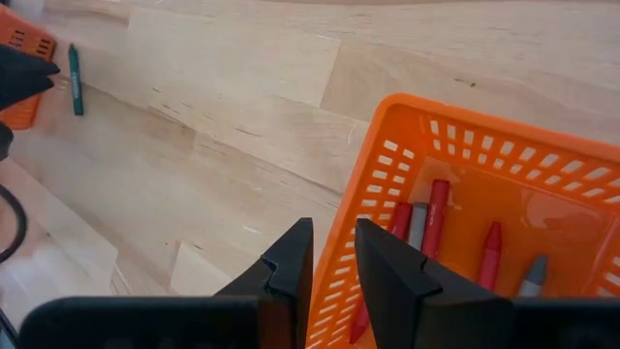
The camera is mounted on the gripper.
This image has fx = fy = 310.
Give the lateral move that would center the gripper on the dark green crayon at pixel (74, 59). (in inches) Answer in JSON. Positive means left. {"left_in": 11.2}
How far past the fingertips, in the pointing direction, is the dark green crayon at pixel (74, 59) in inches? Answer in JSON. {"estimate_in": 11.4}
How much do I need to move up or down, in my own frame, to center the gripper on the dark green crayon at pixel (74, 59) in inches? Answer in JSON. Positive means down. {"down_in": -2.2}
